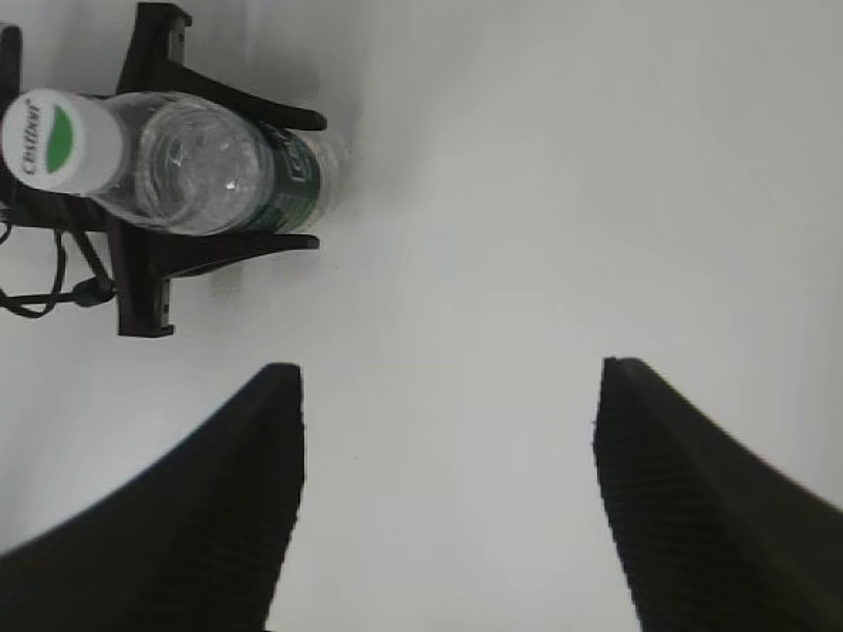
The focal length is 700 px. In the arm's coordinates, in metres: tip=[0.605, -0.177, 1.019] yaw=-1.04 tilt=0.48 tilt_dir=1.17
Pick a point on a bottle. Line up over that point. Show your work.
Bottle: at (215, 176)
Where the gripper would land: (584, 295)
Gap right in the picture ≈ -0.116 m
Gap up in the picture ≈ 0.052 m
Picture right, in the arm's axes = (cos(yaw), sin(yaw)) = (cos(-1.04), sin(-1.04)) = (0.506, -0.862)
Picture up, in the arm's axes = (-sin(yaw), cos(yaw)) = (0.862, 0.506)
Move = gap right × picture right + gap up × picture up = -0.116 × (0.506, -0.862) + 0.052 × (0.862, 0.506) = (-0.014, 0.126) m
Target = tip + move = (0.605, -0.177) + (-0.014, 0.126) = (0.591, -0.051) m
Distance to move = √((-0.014)² + 0.126²) = 0.127 m
Lined up before moving (within 0.02 m)? 0.127 ≥ 0.02, so no
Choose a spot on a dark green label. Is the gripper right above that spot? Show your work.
Dark green label: at (292, 185)
Where the gripper would land: (584, 295)
Gap right in the picture ≈ -0.112 m
Gap up in the picture ≈ 0.052 m
Picture right, in the arm's axes = (cos(yaw), sin(yaw)) = (cos(-1.04), sin(-1.04)) = (0.506, -0.862)
Picture up, in the arm's axes = (-sin(yaw), cos(yaw)) = (0.862, 0.506)
Move = gap right × picture right + gap up × picture up = -0.112 × (0.506, -0.862) + 0.052 × (0.862, 0.506) = (-0.012, 0.123) m
Target = tip + move = (0.605, -0.177) + (-0.012, 0.123) = (0.593, -0.054) m
Distance to move = √((-0.012)² + 0.123²) = 0.124 m
Lined up (within 0.02 m)? 0.124 ≥ 0.02, so no
